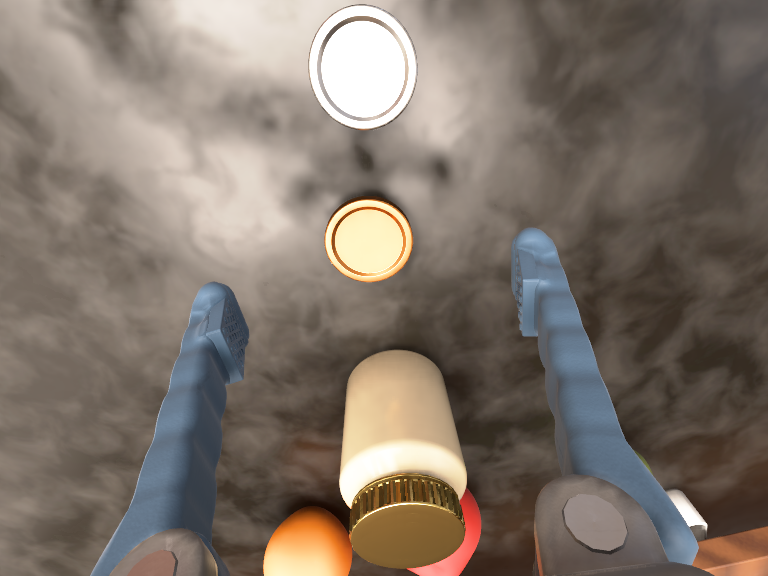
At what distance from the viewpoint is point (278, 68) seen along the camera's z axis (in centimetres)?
22.1

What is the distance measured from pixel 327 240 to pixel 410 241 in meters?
0.056

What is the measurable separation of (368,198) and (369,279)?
0.058m

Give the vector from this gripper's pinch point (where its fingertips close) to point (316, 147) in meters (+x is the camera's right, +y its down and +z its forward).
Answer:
(-0.038, -0.088, 0.065)

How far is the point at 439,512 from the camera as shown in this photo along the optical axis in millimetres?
213

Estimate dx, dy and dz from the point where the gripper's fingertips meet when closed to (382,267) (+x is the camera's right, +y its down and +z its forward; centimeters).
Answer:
(0.4, -1.3, 9.1)

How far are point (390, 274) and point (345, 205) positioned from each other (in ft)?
0.190

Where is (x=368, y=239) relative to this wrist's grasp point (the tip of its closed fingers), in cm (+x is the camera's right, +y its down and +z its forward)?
(-0.6, -3.2, 8.1)

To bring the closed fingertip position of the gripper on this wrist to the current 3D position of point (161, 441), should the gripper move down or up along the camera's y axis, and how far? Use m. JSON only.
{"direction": "down", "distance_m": 0.041}

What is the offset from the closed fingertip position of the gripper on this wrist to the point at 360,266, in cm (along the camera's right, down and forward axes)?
(-1.2, -1.4, 9.0)

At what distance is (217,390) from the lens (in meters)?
0.130

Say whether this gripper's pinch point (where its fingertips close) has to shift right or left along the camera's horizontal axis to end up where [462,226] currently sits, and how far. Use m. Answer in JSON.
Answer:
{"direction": "right", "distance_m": 0.061}

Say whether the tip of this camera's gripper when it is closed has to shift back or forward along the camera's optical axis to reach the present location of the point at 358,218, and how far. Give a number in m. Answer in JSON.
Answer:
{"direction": "forward", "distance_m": 0.074}

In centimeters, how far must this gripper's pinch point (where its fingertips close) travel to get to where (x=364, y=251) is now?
8.9

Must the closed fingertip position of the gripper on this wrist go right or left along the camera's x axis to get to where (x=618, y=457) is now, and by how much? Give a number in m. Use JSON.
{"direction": "right", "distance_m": 0.050}

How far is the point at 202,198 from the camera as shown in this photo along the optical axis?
25.5cm

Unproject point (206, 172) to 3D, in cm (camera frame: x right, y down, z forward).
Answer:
(-11.5, -7.5, 24.7)

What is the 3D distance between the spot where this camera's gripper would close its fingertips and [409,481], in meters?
0.122

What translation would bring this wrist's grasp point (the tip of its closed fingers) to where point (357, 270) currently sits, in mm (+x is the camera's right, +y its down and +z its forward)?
(-14, -11, 92)

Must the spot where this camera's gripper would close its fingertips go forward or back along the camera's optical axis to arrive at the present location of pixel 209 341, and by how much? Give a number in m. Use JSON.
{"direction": "back", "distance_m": 0.037}
